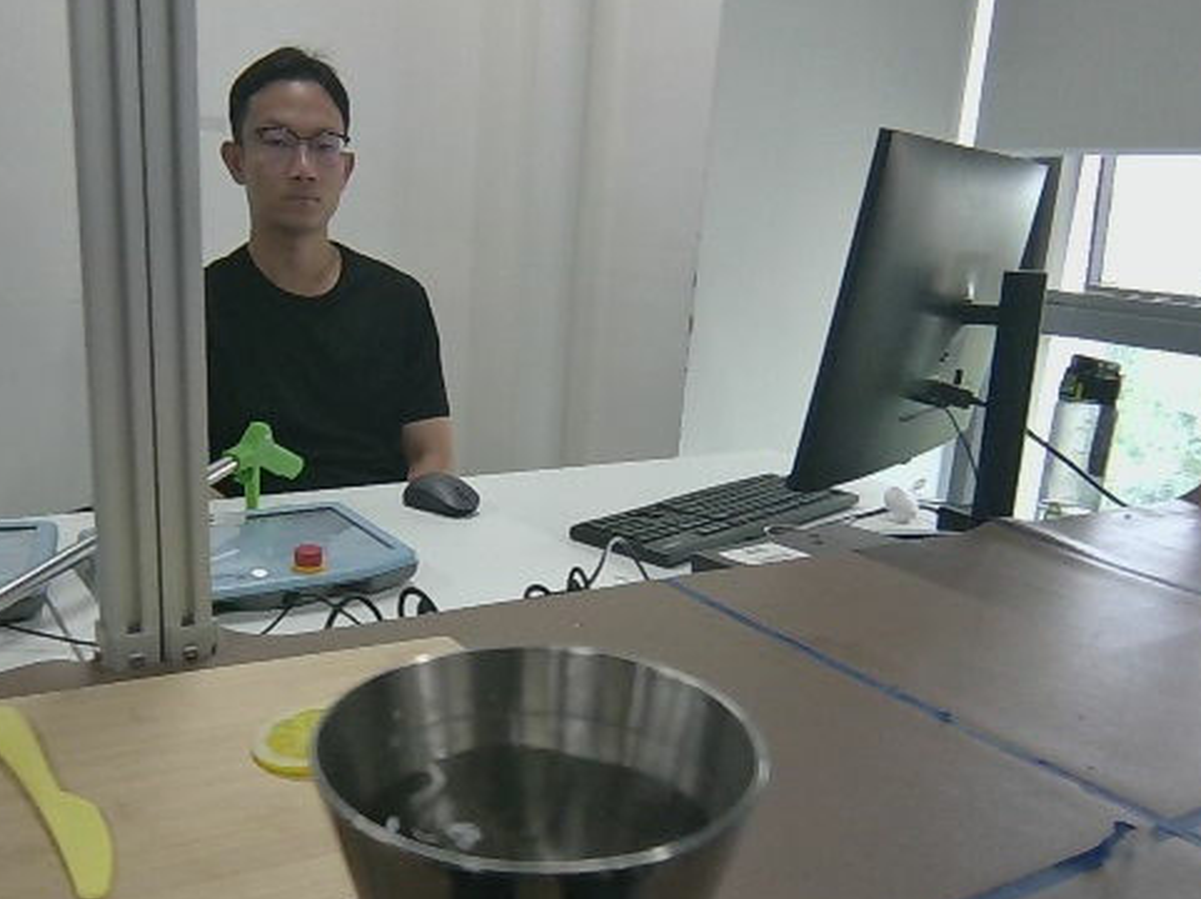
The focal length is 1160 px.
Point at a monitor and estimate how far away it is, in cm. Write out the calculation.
Pixel: (942, 290)
Opposite edges: (906, 461), (960, 146)
Size in pixels = √((960 − 906)² + (461 − 146)²) = 320 px
True size ≈ 31.9 cm
Distance = focal length × true size / size in pixels = 1160 × 31.9 / 320 = 115.6 cm
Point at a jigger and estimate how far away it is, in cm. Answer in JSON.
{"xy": [543, 802], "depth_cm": 15.1}
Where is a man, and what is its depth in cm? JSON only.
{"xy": [320, 333], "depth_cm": 179.3}
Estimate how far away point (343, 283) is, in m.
1.82
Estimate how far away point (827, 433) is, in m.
1.04
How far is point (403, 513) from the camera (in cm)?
142.5
